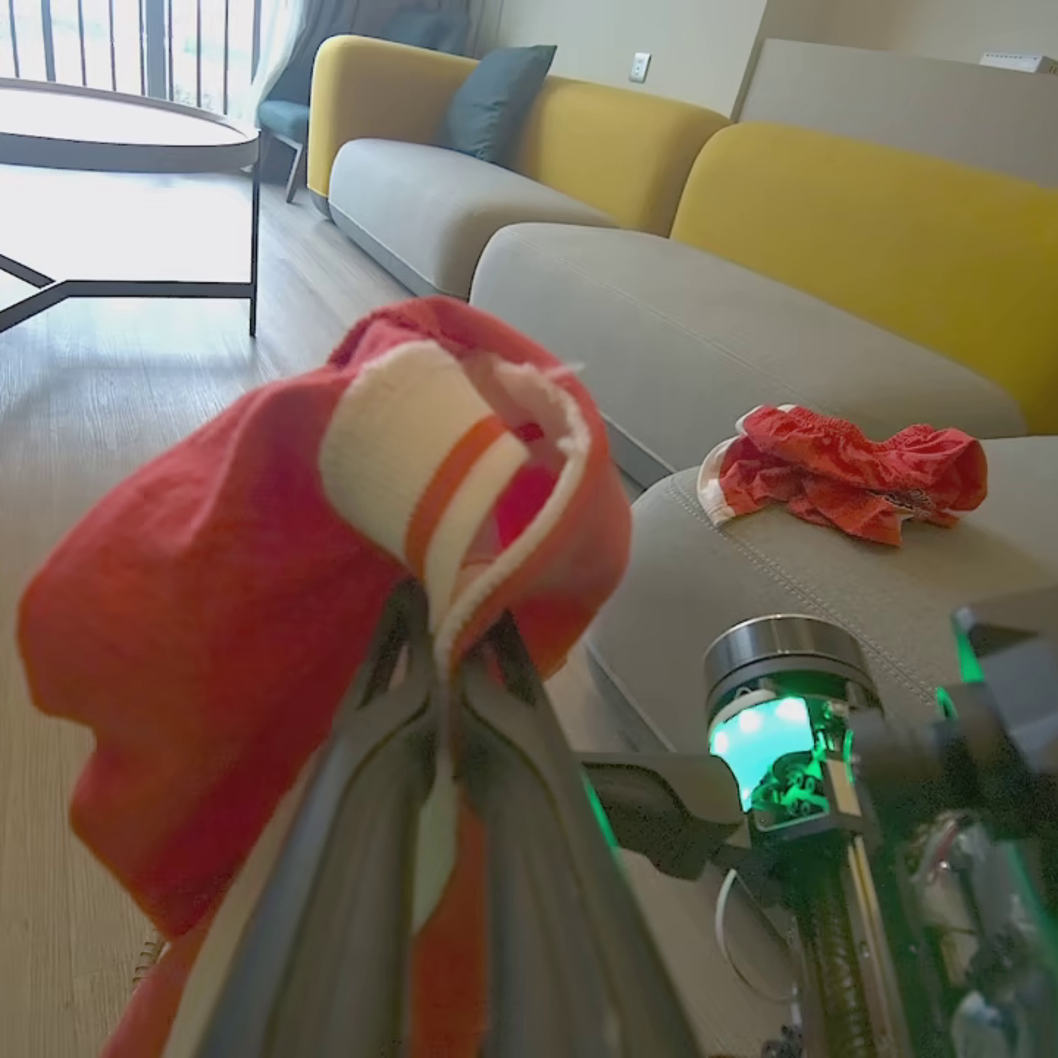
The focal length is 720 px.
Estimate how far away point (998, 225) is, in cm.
129.6
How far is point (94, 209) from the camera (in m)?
2.435
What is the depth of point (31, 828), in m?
0.675
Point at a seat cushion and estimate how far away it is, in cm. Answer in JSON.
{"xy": [423, 200], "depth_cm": 207.2}
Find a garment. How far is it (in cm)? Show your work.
Location: (855, 482)
Edge pixels: (837, 526), (849, 423)
Apparent size = √((849 - 837)² + (526 - 423)²) = 104 px
Actual size ≈ 9.7 cm
Distance = focal length × actual size / apparent size = 720 × 9.7 / 104 = 67.2 cm
